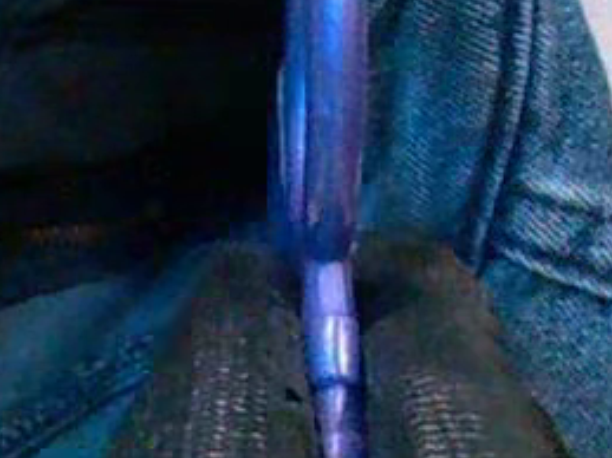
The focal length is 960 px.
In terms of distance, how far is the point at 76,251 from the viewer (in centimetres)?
17.7

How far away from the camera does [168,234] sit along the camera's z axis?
0.18 meters

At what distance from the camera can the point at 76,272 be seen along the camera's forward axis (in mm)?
179

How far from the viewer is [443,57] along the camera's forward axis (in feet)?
0.36

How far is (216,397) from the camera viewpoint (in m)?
0.07

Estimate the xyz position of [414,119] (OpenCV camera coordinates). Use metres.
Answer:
(0.012, -0.013, 0.113)

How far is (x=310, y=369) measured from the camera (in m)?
0.08

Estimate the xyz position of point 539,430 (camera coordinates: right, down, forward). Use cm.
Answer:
(1.6, 1.4, 6.7)

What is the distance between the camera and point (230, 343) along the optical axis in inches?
2.91

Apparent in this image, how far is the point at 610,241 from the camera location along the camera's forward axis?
11.9 cm

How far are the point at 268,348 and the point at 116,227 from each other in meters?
0.11

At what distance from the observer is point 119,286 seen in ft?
0.59

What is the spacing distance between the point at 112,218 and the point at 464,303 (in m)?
0.11

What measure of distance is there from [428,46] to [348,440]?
0.176ft

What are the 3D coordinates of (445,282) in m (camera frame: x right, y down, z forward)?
(0.012, 0.004, 0.083)

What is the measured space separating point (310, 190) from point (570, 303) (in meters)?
0.05

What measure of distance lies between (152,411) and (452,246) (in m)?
0.06
